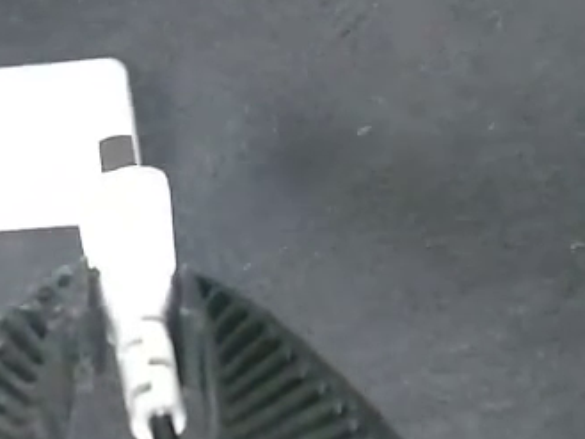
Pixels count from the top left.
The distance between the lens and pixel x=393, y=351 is 207 millimetres.
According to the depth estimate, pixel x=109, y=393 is 208 millimetres from the camera.
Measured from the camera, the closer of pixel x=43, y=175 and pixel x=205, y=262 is pixel x=43, y=175.
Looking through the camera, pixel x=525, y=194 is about 188 millimetres away.
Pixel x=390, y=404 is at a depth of 215 millimetres.
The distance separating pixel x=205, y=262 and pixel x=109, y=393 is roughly 48 millimetres.
